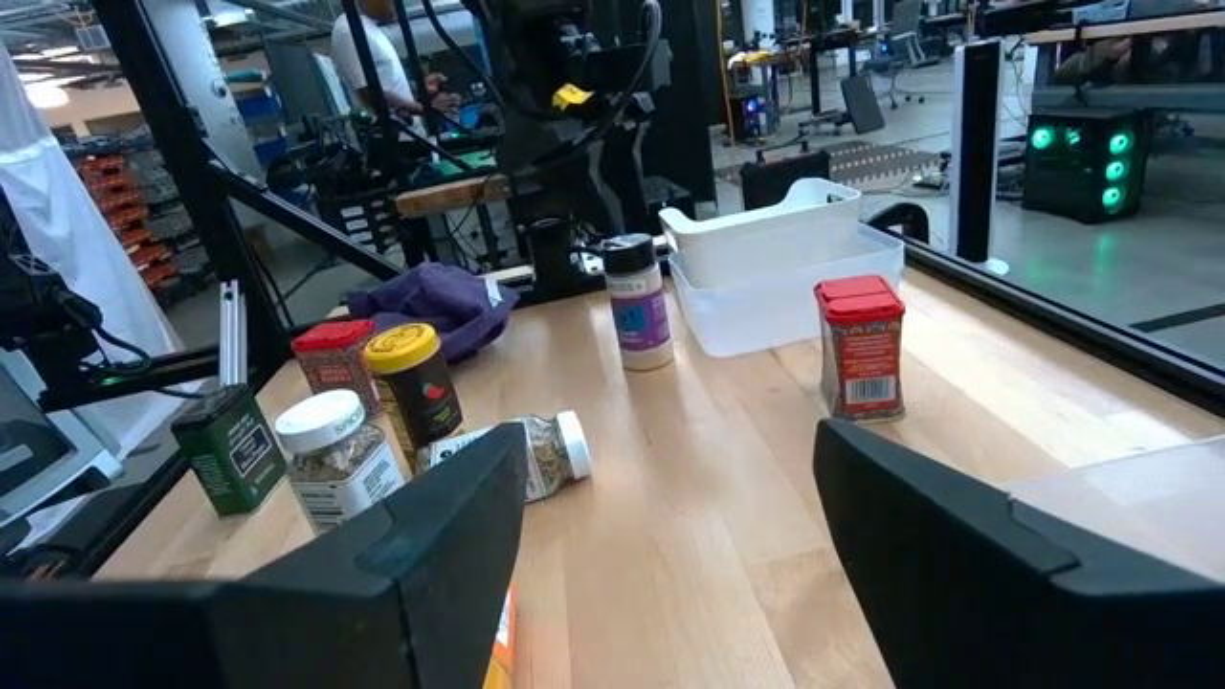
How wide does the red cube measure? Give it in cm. 4.8
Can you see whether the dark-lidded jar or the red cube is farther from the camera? dark-lidded jar
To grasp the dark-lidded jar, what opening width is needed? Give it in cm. 4.8
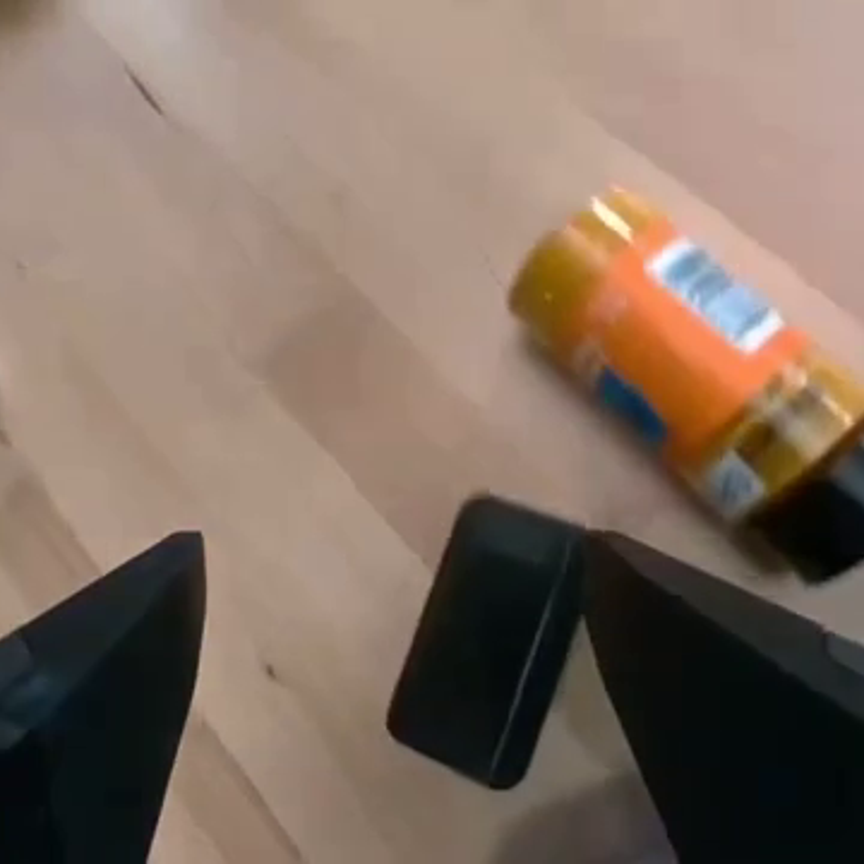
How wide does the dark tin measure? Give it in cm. 3.3
